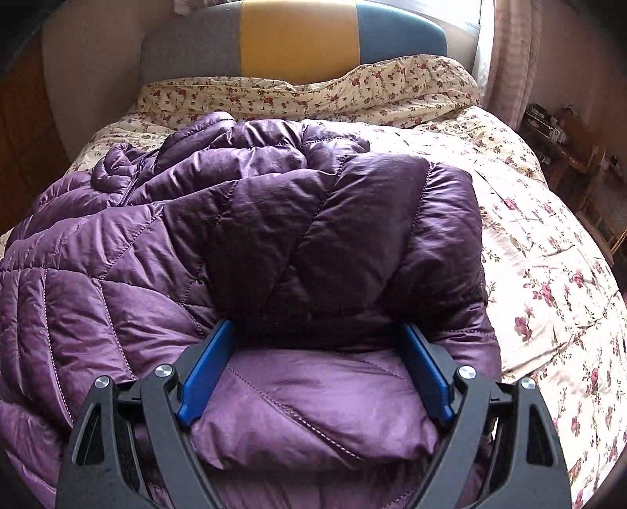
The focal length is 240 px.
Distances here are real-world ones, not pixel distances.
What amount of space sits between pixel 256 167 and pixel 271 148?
0.98 inches

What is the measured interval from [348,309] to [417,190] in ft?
0.252

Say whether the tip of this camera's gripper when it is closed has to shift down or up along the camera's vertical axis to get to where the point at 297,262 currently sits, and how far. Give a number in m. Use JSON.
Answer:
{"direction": "up", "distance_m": 0.038}

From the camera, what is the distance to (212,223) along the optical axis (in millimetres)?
121

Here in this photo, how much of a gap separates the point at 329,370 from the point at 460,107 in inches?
38.23

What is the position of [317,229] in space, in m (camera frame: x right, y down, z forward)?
(0.003, -0.017, 0.112)

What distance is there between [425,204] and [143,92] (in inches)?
36.83

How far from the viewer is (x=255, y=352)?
0.351ft

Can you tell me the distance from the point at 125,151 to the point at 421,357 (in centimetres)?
33.3

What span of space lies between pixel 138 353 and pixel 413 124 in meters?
0.860

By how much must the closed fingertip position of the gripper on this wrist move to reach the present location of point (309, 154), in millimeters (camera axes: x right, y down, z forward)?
(-1, -113, 28)

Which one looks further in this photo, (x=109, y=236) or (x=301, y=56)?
(x=301, y=56)

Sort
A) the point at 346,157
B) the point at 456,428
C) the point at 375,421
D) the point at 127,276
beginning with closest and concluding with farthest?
the point at 456,428
the point at 375,421
the point at 127,276
the point at 346,157

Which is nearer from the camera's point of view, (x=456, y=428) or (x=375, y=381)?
(x=456, y=428)

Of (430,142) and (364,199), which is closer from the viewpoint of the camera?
(364,199)

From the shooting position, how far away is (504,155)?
18.91 inches

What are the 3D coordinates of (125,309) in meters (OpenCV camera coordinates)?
(-0.091, 0.022, 0.094)

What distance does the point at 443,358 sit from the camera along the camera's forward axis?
77 mm

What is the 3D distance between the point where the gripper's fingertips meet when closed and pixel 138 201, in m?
0.166

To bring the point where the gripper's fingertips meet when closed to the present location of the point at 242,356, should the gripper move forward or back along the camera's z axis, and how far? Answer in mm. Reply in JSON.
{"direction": "back", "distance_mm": 24}

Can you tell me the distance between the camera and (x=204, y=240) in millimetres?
121

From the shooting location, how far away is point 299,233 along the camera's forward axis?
0.114 meters

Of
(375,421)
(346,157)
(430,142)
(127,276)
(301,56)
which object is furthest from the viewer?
(301,56)

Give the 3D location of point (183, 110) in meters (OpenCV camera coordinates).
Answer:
(-0.412, -0.506, 0.598)

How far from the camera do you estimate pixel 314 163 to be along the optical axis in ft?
0.492

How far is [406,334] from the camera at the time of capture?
99 millimetres

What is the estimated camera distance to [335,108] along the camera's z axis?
25.18 inches
